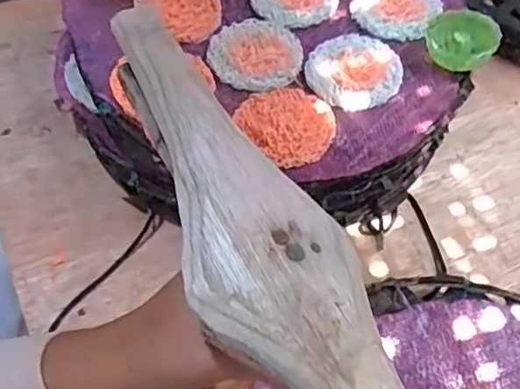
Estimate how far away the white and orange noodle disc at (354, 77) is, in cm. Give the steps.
Edges: (304, 72), (403, 72)
Actual span ≈ 8.4 cm
Span in the image = 403 - 304 = 99 px
Focal length ≈ 590 px
Depth = focal length · actual span / span in the image = 590 · 8.4 / 99 = 50.1 cm
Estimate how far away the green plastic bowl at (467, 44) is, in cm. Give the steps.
Edges: (423, 36), (502, 36)
Actual span ≈ 6.8 cm
Span in the image = 502 - 423 = 79 px
Depth = focal length · actual span / span in the image = 590 · 6.8 / 79 = 50.8 cm
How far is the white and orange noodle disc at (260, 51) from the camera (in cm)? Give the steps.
Edges: (205, 56), (304, 56)
Actual span ≈ 8.4 cm
Span in the image = 304 - 205 = 99 px
Depth = focal length · actual span / span in the image = 590 · 8.4 / 99 = 50.1 cm
